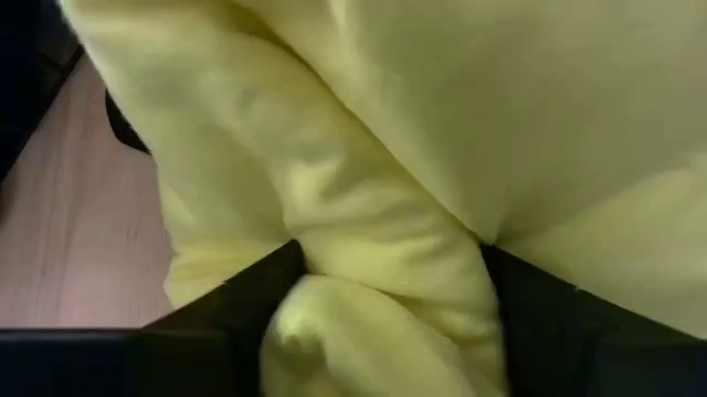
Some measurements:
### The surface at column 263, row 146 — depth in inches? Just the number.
3.3

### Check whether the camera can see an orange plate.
No

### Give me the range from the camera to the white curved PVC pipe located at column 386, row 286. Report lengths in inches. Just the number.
Not in view

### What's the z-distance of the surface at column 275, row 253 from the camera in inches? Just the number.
3.7

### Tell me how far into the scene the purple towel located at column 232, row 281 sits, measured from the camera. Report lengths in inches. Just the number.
No purple towel in view

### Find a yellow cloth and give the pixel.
column 380, row 259

